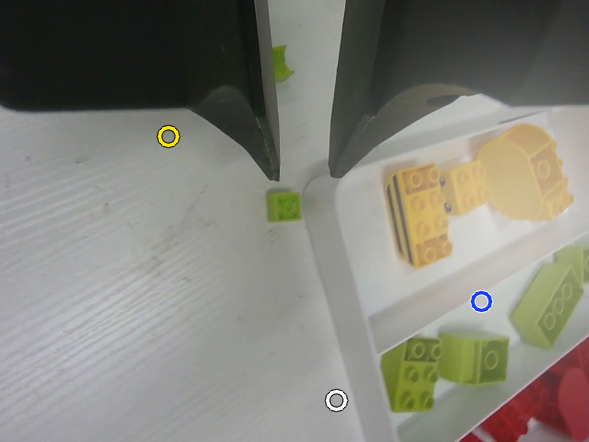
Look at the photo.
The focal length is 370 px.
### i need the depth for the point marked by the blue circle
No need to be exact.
28 centimeters

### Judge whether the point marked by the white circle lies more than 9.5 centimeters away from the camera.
Yes

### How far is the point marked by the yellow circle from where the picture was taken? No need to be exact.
18 centimeters

